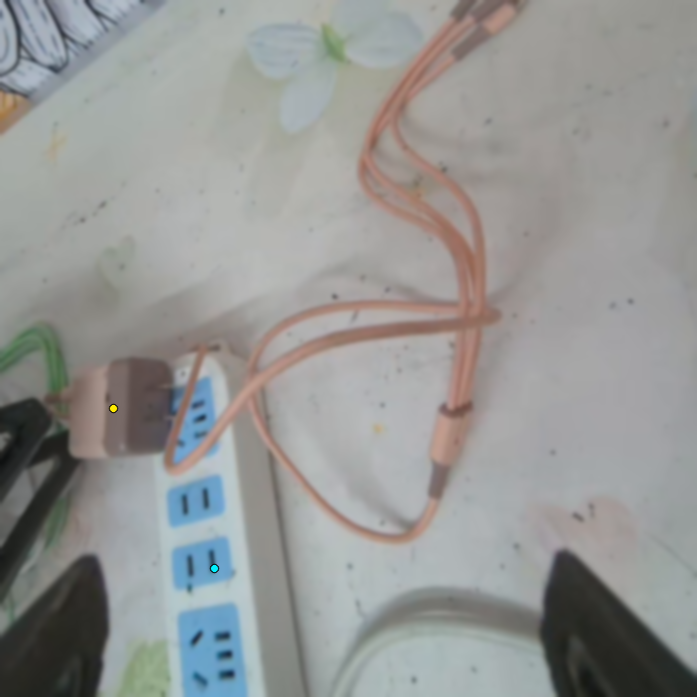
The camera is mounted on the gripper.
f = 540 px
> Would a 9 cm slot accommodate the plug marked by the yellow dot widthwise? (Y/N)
Y.
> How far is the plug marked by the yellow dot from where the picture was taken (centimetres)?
Approx. 24.7 cm.
